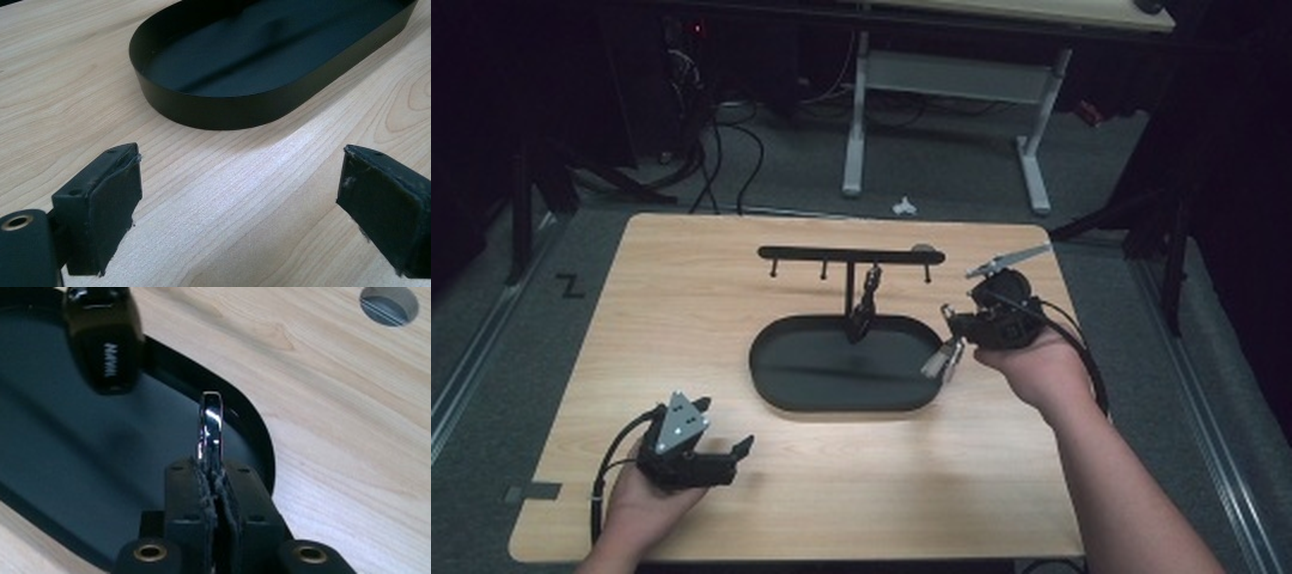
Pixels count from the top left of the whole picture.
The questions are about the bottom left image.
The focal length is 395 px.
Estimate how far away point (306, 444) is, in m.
0.292
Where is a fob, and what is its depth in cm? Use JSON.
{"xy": [104, 347], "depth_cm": 21.2}
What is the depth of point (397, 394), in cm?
30.6
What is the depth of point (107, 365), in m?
0.223
